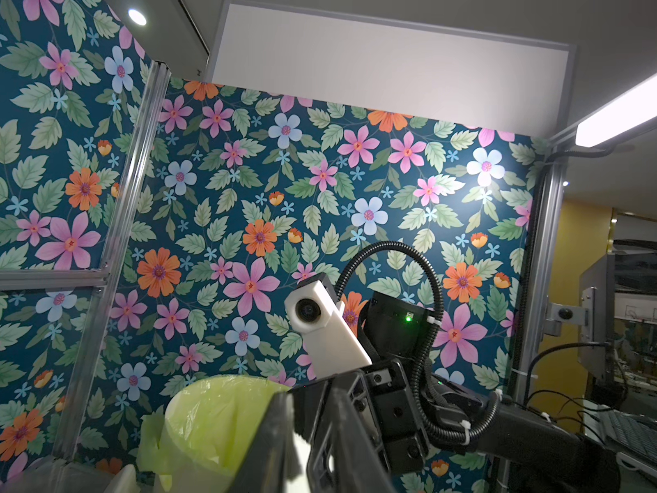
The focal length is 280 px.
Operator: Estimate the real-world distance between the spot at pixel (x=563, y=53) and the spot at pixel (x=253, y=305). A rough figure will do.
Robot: 101 centimeters.
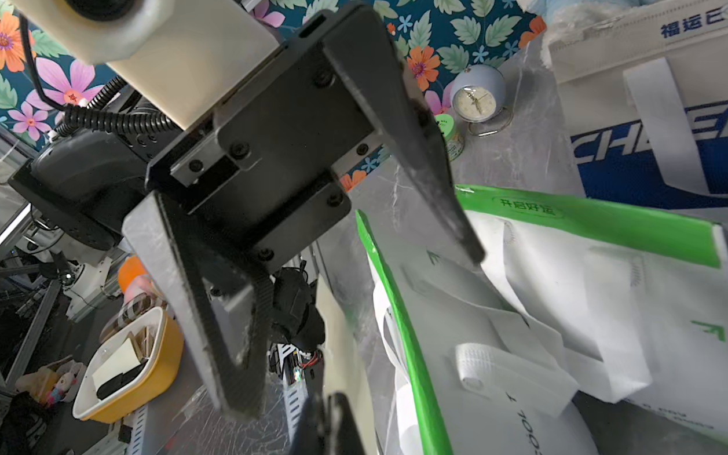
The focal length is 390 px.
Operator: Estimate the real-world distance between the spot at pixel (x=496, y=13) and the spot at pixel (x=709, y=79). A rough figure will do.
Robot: 55 centimeters.
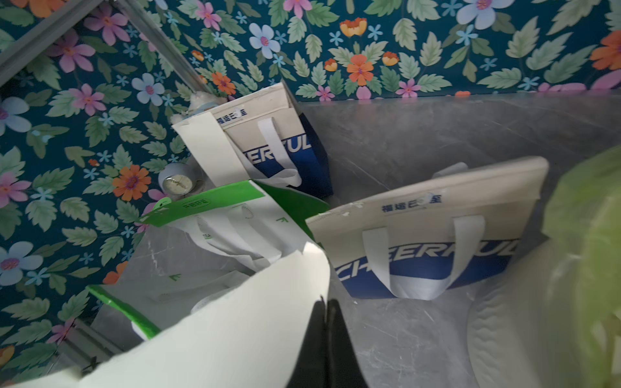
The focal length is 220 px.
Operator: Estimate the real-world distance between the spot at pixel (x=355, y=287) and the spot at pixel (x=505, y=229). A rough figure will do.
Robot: 18 centimeters.
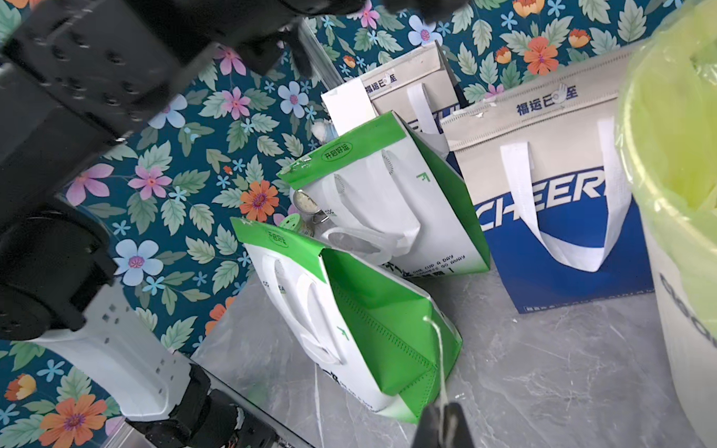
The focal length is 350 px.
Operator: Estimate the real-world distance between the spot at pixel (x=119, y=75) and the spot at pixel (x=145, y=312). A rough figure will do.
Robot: 78 centimeters.
